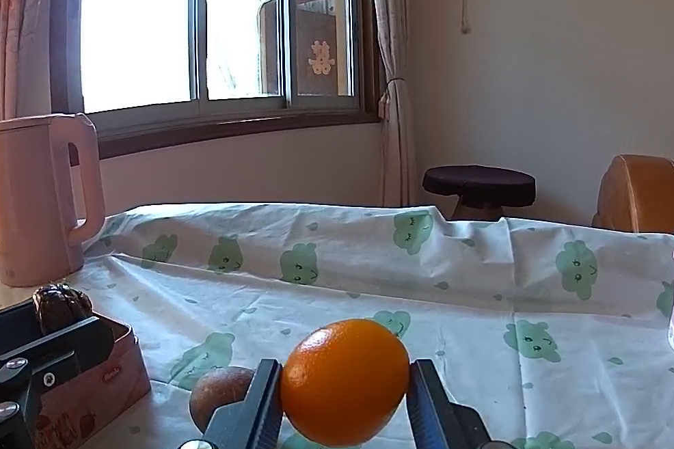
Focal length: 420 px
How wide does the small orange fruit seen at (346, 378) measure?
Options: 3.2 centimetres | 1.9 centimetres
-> 3.2 centimetres
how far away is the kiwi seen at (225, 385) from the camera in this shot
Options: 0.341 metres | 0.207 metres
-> 0.207 metres
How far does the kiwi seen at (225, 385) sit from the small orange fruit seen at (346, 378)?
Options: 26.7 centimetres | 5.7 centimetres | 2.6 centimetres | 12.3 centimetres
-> 12.3 centimetres
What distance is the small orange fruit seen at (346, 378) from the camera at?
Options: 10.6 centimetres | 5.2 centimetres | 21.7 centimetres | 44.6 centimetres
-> 10.6 centimetres
